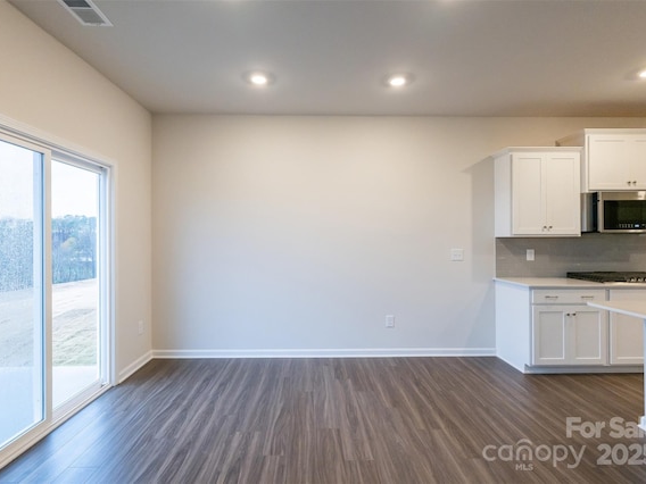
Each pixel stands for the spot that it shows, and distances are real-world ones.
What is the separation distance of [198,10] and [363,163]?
2.14 m

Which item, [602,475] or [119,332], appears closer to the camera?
[602,475]

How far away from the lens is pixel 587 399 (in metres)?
2.65

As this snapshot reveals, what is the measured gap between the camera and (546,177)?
330 cm

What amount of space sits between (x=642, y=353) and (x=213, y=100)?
4945 mm

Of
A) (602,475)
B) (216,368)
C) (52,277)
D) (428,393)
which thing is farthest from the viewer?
(216,368)

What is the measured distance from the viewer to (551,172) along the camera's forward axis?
3.30 meters

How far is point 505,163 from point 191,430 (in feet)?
12.7

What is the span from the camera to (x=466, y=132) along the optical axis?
11.8 ft

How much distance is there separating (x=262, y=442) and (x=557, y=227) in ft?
11.5

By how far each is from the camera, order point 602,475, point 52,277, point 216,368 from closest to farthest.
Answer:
point 602,475 < point 52,277 < point 216,368

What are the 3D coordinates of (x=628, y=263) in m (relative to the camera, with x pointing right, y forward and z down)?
(3.51, 3.59, 0.24)

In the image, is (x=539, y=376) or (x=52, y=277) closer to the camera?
(x=52, y=277)

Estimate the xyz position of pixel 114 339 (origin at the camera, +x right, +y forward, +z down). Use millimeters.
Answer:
(-1936, 2842, 903)

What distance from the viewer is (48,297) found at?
2.13 meters

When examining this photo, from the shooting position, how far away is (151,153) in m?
3.49

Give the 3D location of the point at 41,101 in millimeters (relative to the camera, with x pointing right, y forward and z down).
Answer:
(-1908, 2071, -952)

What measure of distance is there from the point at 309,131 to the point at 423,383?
9.49 ft

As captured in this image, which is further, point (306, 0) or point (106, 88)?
point (106, 88)

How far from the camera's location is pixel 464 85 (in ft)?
9.32

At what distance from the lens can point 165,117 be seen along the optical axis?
11.5ft

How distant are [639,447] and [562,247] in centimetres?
213

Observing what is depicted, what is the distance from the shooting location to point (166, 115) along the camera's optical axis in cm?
350
